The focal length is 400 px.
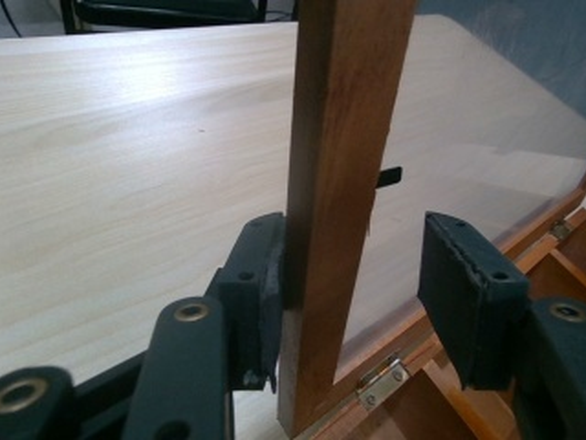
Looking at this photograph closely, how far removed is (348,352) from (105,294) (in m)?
0.13

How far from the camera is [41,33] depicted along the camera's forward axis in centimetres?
122.3

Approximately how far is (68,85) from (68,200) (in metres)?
0.11

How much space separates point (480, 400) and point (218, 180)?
0.671ft

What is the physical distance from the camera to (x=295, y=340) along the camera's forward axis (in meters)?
0.09

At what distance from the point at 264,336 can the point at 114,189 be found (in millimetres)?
199

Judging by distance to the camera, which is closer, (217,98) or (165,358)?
(165,358)

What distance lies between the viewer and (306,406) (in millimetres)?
121

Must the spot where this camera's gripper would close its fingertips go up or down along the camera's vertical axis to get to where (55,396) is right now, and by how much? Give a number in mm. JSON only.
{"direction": "down", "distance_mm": 16}

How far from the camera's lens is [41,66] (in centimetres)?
29.2

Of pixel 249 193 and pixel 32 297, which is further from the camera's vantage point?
pixel 249 193

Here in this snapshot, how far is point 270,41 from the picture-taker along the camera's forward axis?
1.304 ft

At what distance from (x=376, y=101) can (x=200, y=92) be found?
0.28 m

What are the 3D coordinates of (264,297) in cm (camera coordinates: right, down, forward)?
(-0.5, 1.4, 7.4)

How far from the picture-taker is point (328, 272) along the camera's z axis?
0.08 meters

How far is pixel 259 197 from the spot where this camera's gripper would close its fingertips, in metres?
0.16

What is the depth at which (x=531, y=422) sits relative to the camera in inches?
2.46

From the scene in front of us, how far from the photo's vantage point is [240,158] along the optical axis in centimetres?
28.6

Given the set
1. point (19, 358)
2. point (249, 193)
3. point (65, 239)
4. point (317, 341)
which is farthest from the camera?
point (249, 193)

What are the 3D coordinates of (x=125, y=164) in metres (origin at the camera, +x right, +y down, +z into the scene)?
(-0.105, -0.035, 0.257)

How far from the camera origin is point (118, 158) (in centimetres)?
25.8

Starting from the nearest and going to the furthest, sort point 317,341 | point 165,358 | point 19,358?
point 165,358 < point 317,341 < point 19,358

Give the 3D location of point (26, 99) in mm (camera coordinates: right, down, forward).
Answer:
(-174, -79, 269)

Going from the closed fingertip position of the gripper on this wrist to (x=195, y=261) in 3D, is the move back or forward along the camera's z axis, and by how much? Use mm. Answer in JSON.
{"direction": "forward", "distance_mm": 113}

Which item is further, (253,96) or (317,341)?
(253,96)

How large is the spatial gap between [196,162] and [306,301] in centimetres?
20.8

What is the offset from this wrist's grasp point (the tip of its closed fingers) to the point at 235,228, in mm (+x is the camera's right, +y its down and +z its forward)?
(-51, -2, 134)
